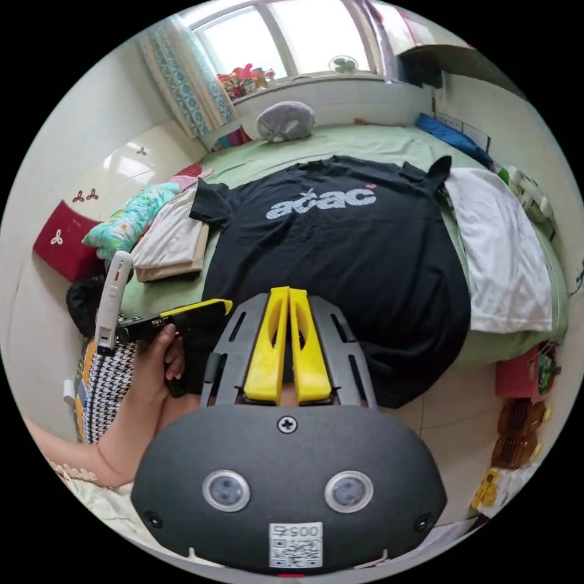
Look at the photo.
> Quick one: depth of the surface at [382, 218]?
331 mm
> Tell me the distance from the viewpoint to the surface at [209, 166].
1087 mm
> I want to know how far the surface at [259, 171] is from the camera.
669 mm
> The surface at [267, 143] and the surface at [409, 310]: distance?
1494 mm
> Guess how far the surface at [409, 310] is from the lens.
239 mm
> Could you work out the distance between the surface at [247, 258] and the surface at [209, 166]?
1343 mm
